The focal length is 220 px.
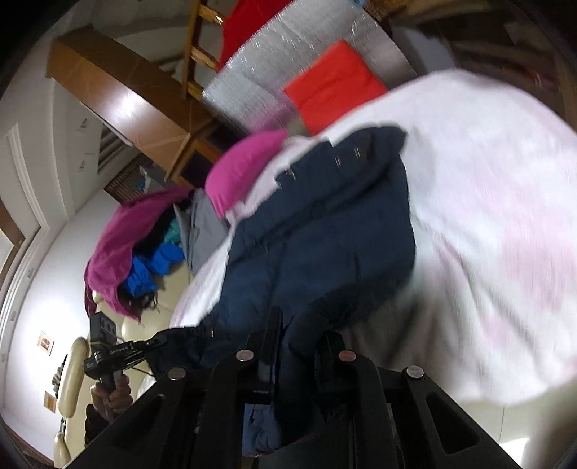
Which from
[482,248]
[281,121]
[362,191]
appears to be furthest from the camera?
[281,121]

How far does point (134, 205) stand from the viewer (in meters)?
0.915

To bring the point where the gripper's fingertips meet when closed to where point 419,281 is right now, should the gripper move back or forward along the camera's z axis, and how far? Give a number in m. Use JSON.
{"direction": "forward", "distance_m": 0.066}

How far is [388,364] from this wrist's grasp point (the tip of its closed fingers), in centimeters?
12.0

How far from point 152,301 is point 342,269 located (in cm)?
85.5

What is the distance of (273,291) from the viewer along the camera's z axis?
0.338 meters

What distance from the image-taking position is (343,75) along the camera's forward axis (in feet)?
2.213

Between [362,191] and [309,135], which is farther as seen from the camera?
[309,135]

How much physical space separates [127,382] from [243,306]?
28.1cm

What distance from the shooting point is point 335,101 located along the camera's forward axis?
729 millimetres

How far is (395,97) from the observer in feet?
1.595

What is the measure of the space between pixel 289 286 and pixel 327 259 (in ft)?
0.227

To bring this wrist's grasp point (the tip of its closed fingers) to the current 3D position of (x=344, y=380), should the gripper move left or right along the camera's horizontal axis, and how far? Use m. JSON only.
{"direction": "right", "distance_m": 0.018}

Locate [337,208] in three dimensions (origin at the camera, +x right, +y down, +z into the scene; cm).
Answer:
(7.0, -7.1, 33.7)

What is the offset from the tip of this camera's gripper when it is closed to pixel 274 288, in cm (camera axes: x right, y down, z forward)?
(-2.8, 1.6, 21.1)

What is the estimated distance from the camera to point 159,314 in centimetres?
78.0

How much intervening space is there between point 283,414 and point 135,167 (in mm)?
5705

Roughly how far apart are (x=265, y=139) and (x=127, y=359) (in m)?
0.779

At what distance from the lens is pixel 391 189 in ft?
0.887

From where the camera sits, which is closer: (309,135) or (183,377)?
(183,377)

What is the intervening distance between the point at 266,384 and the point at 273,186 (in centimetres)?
78.1

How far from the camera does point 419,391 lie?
2.15 inches

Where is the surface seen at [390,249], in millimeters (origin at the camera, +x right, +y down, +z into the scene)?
(107, -6, 227)

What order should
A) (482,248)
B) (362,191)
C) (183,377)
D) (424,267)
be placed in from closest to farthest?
(183,377)
(482,248)
(424,267)
(362,191)

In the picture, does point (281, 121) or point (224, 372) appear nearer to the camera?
point (224, 372)

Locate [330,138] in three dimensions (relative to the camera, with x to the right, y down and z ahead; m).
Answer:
(0.122, -0.366, 0.628)

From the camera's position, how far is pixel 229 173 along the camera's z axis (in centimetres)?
74.7
